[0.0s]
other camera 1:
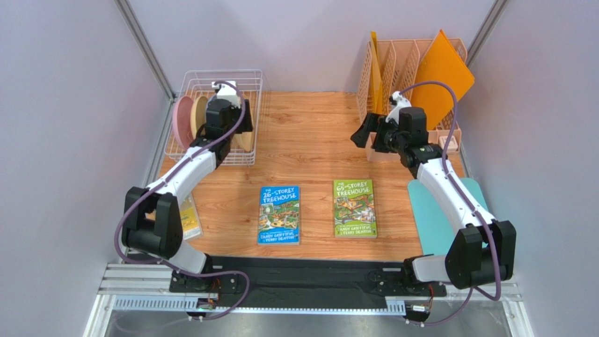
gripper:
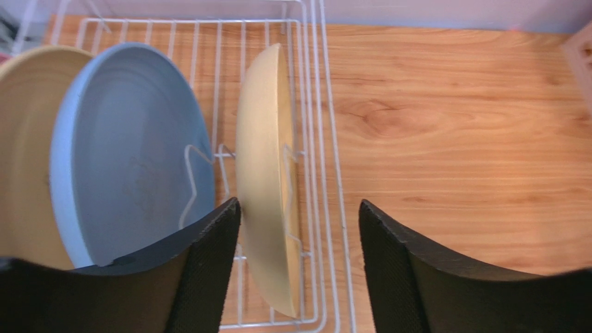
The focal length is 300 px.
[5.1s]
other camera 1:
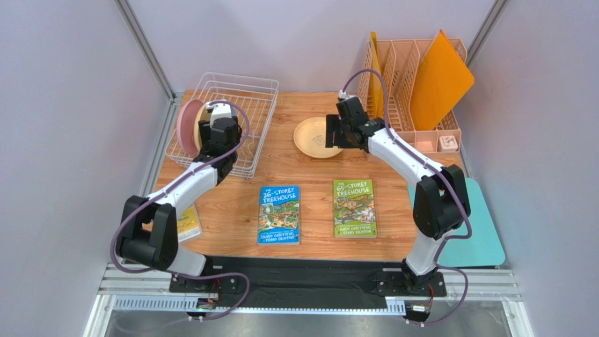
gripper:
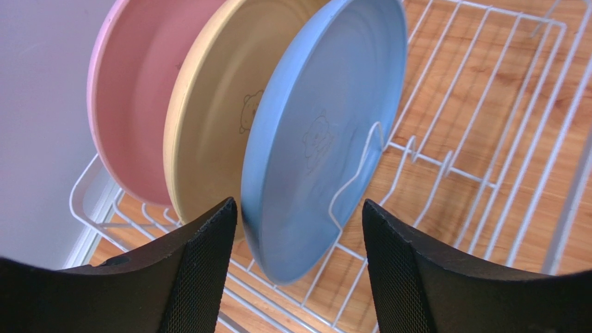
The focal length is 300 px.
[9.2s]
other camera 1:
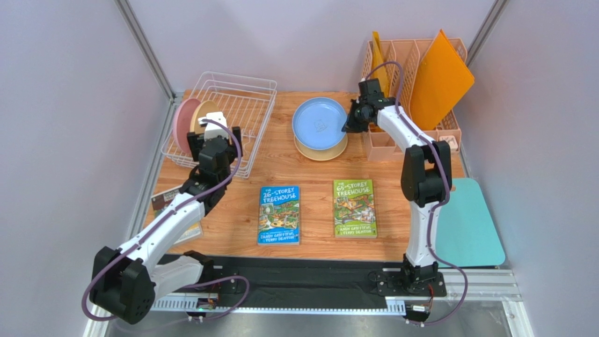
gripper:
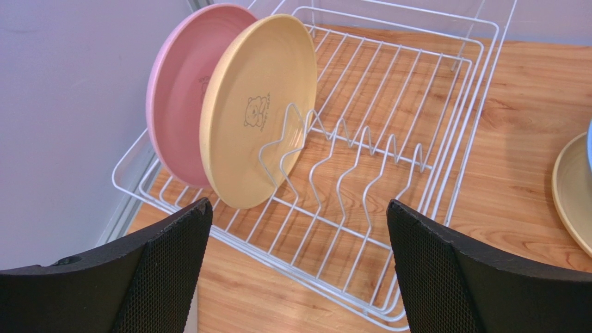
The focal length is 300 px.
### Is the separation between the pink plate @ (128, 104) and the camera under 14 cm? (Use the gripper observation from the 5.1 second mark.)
no

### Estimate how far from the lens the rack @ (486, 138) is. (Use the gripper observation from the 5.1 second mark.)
30 cm or so.

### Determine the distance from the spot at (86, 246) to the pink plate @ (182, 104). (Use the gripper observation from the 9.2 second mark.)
~27 cm

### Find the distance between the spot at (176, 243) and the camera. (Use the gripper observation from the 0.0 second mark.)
The spot at (176, 243) sits about 9 cm away.

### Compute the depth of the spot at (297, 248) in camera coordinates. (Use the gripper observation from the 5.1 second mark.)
Its depth is about 22 cm.

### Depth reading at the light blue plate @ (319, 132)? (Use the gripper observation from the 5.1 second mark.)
Around 21 cm.

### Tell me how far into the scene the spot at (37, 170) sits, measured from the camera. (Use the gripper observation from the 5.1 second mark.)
About 32 cm from the camera.

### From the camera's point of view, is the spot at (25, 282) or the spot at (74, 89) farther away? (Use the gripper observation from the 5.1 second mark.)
The spot at (74, 89) is the farther one.

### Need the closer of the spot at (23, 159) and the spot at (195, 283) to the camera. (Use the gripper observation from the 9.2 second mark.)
Closer: the spot at (195, 283)

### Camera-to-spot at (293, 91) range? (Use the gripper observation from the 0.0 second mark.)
Around 38 cm.

